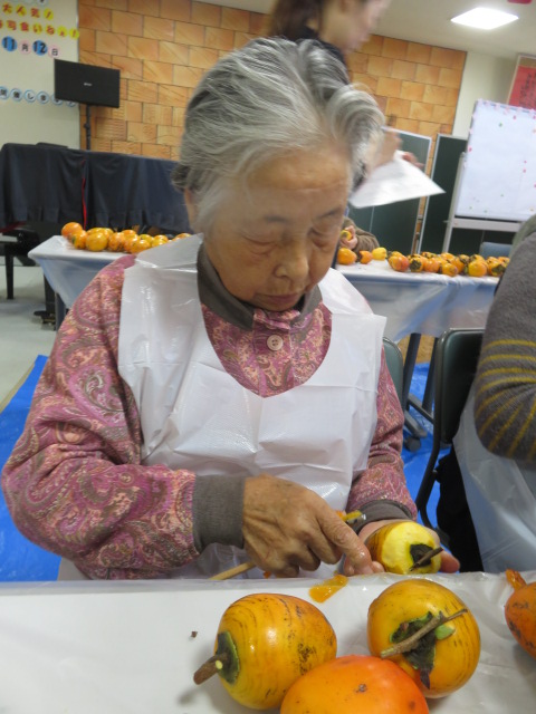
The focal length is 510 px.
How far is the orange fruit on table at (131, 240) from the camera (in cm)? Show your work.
Opposite edges: (132, 230), (130, 254)
Actual span ~ 13.3 cm
Apparent span = sqrt((132 - 130)**2 + (254 - 230)**2) = 24 px
Depth = focal length * actual span / apparent span = 510 * 13.3 / 24 = 282.6 cm
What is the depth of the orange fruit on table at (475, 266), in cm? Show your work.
Opposite edges: (477, 256), (476, 277)
Actual span ~ 13.8 cm
Apparent span = sqrt((477 - 476)**2 + (277 - 256)**2) = 21 px
Depth = focal length * actual span / apparent span = 510 * 13.8 / 21 = 335.1 cm
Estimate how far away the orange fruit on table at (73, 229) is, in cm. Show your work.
Opposite edges: (61, 235), (80, 224)
Actual span ~ 13.2 cm
Apparent span = sqrt((80 - 61)**2 + (235 - 224)**2) = 22 px
Depth = focal length * actual span / apparent span = 510 * 13.2 / 22 = 306.0 cm
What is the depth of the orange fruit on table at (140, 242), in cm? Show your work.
Opposite edges: (129, 248), (152, 239)
Actual span ~ 13.7 cm
Apparent span = sqrt((152 - 129)**2 + (248 - 239)**2) = 25 px
Depth = focal length * actual span / apparent span = 510 * 13.7 / 25 = 279.5 cm
